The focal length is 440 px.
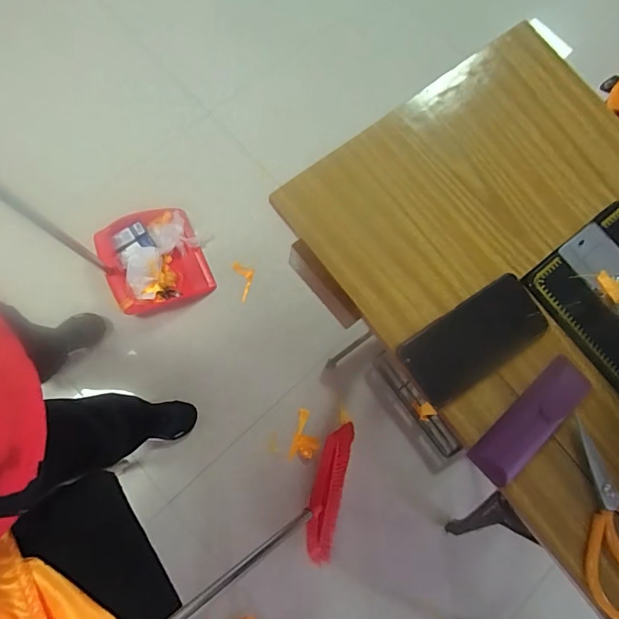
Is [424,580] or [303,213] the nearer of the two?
[303,213]

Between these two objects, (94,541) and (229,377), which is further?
(229,377)

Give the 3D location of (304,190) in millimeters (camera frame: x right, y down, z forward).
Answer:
(-6, -134, 491)

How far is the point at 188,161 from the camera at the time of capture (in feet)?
4.52

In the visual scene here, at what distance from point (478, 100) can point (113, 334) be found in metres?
1.00

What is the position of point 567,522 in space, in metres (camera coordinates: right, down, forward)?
(0.260, 0.215, 0.440)

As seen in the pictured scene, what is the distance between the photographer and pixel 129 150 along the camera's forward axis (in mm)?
1440

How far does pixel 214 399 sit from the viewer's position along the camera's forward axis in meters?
1.15

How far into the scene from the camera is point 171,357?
1.17 metres

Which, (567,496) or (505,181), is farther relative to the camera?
(505,181)

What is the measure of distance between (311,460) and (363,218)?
0.80 meters

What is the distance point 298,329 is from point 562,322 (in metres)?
0.78

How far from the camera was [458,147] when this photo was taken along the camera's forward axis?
0.52 metres

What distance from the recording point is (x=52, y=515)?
0.69 meters

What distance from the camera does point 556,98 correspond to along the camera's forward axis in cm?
55.3

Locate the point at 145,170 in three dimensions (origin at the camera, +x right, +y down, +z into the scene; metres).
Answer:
(-0.527, -0.446, 1.400)

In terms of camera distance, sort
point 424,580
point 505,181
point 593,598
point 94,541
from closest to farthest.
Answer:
point 593,598
point 505,181
point 94,541
point 424,580

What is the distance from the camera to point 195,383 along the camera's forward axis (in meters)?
1.16

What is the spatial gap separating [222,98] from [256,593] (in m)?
1.45

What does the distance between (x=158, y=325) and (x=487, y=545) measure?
1.02 m

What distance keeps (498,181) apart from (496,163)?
0.078 ft

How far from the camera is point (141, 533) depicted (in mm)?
718

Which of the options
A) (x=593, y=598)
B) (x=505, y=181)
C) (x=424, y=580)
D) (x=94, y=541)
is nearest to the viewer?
(x=593, y=598)
